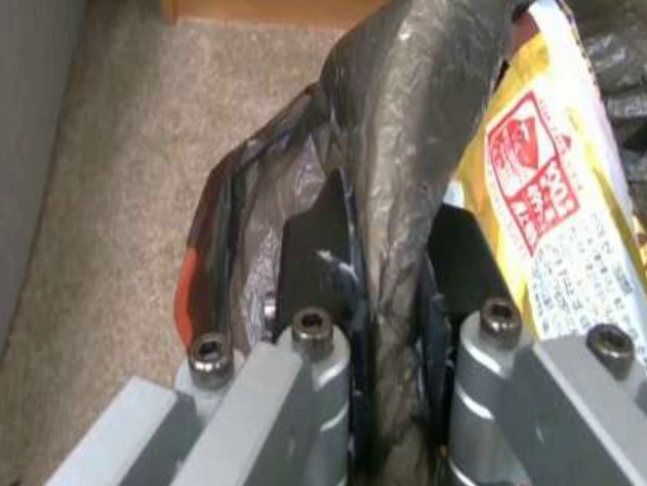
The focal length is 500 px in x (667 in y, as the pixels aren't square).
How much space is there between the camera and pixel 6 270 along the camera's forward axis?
1.376 feet

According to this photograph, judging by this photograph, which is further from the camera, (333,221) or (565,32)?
(565,32)

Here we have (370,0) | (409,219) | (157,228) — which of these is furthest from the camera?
(370,0)

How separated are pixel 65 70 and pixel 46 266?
17.6cm

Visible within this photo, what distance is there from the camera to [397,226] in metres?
0.117

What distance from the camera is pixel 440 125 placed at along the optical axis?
0.126 m

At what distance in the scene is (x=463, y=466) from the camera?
0.106 m

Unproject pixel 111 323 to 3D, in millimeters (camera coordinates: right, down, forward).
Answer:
(-195, 55, 449)

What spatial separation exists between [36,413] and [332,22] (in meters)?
0.457

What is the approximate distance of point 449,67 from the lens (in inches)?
5.13

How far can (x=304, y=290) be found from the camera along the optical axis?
11.1cm

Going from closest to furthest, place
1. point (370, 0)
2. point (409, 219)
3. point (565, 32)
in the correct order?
1. point (409, 219)
2. point (565, 32)
3. point (370, 0)

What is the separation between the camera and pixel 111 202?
50.3 cm

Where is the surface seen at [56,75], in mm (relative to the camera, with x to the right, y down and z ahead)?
(-286, -135, 512)

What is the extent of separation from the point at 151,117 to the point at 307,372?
51.6 cm

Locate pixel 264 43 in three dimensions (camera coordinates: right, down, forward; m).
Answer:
(-0.075, -0.188, 0.612)

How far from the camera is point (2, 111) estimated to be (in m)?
0.406

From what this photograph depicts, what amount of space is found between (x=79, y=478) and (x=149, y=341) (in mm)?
392

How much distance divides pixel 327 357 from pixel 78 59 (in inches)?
23.31

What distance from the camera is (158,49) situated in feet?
1.954

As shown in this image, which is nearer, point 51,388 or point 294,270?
point 294,270

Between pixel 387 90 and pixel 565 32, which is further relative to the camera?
pixel 565 32

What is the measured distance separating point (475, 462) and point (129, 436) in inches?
2.66
